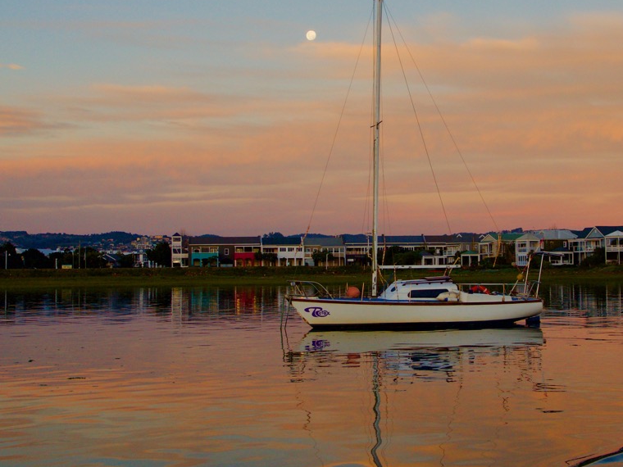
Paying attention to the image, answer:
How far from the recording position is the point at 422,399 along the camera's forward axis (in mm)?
21783

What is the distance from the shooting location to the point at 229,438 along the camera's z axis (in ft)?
58.3

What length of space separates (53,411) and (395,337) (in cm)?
2008

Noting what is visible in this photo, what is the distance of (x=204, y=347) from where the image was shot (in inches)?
1421

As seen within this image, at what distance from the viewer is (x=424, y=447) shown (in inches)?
643

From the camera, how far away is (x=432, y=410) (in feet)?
65.8

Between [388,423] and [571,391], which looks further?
[571,391]

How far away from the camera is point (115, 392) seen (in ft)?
80.4

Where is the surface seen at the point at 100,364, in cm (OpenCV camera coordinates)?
(-759, 472, 3106)

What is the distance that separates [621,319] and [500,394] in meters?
27.8

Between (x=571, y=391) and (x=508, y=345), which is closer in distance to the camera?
(x=571, y=391)

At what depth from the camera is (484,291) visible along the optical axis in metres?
43.0

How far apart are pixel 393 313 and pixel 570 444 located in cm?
2380

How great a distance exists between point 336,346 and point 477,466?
68.8 ft

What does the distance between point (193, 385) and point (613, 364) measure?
14.2 m

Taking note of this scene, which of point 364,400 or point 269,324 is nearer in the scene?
point 364,400

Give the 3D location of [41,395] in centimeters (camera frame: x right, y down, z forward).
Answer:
(-747, 449, 2407)

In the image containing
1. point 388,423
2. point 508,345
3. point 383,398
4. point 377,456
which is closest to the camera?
point 377,456

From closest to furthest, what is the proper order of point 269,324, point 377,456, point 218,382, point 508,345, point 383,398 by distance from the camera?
1. point 377,456
2. point 383,398
3. point 218,382
4. point 508,345
5. point 269,324

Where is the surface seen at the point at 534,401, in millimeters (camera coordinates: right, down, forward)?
(5790, 4357, 21119)

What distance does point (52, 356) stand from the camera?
110 feet

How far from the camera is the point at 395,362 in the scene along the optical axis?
2974 centimetres

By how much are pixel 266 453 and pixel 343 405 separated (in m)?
5.28
